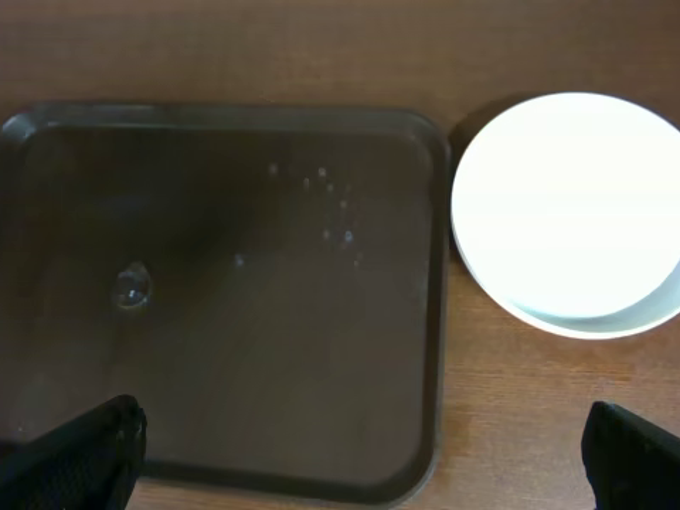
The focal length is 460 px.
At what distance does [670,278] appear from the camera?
1.046 ft

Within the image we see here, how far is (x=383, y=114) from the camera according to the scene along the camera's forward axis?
1.280ft

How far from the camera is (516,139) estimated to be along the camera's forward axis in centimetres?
36.2

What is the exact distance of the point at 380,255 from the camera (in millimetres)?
359

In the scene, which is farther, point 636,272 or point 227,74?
point 227,74

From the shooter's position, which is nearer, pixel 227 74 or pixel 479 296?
pixel 479 296

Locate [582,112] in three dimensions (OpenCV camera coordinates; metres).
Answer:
(0.193, -0.113, 0.354)

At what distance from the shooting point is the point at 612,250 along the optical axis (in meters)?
0.333

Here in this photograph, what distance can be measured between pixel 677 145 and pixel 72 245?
19.33 inches

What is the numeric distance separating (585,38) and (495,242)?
0.715 feet

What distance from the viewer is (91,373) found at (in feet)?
1.182

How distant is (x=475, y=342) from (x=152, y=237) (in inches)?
10.77

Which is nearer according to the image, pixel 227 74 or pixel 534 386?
pixel 534 386

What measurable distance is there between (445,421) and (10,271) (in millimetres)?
375

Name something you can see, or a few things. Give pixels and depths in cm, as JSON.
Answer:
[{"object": "plates", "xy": [578, 206], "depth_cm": 34.7}]

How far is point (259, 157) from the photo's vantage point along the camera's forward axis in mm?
402

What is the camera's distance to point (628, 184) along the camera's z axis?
346 mm

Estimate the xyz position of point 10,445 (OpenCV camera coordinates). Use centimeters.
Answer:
(-24.3, 14.1, 34.9)
